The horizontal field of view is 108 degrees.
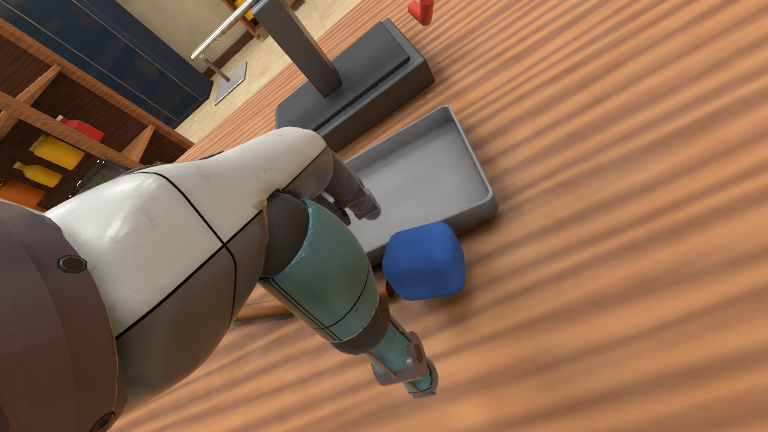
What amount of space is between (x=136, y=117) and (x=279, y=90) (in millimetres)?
2229

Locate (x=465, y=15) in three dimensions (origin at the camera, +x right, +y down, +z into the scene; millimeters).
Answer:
(123, -302, 426)

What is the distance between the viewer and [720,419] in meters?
0.143

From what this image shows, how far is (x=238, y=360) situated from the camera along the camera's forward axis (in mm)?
335

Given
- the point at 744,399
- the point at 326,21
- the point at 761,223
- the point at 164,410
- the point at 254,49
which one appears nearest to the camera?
the point at 744,399

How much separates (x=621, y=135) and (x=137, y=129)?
298.4 cm

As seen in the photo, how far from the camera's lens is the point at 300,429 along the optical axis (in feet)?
0.838

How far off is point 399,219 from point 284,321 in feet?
0.583

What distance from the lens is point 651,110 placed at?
0.749ft

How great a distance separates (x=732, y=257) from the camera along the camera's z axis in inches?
6.59

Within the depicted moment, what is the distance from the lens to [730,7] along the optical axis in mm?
234

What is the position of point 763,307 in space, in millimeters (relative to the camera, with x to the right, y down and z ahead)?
(205, 49, 153)

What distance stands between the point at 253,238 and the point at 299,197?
0.118ft

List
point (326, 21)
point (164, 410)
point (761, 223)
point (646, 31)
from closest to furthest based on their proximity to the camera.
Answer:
point (761, 223), point (646, 31), point (164, 410), point (326, 21)

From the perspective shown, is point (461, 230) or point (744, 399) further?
point (461, 230)

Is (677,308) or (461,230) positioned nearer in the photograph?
(677,308)

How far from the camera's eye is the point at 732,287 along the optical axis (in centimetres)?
16.2

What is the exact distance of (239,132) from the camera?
688mm

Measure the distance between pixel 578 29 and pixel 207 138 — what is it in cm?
86.0

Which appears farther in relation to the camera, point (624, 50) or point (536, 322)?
point (624, 50)

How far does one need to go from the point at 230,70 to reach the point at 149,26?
4.275 feet

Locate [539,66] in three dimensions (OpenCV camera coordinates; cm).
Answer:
(16.9, -16.3, 30.8)

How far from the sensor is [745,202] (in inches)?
6.90
